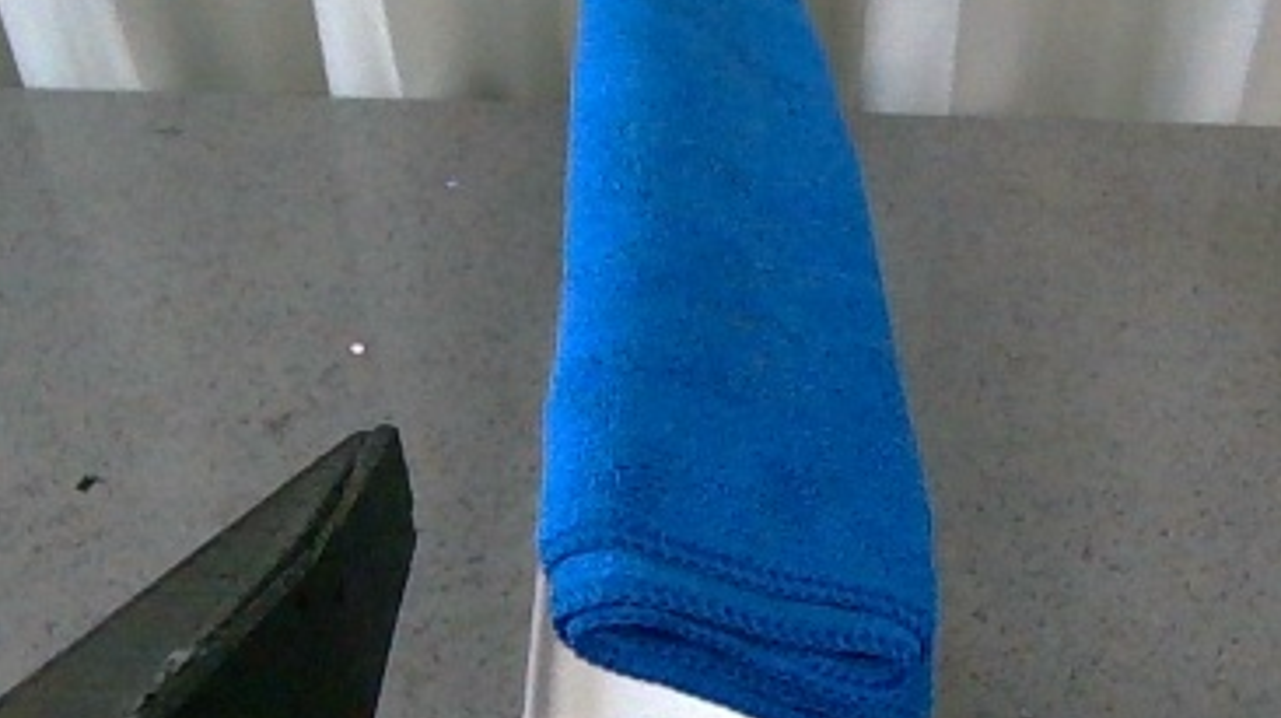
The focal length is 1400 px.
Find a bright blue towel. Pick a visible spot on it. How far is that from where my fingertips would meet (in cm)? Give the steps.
Where the fingertips would meet: pixel (957, 490), depth ≈ 10.2 cm
Bright blue towel: pixel (733, 481), depth ≈ 31.0 cm
Ahead = object depth − fingertip depth = 31.0 − 10.2 = 20.8 cm
Right of the fingertips ≈ -3.2 cm
Down from the fingertips ≈ 4.2 cm
Straight-line distance = √(ahead² + right² + down²) = √(20.8² + (-3.2)² + 4.2²) = 21.5 cm
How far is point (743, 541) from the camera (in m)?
0.298
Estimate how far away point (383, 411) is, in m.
0.520
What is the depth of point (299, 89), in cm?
78.1
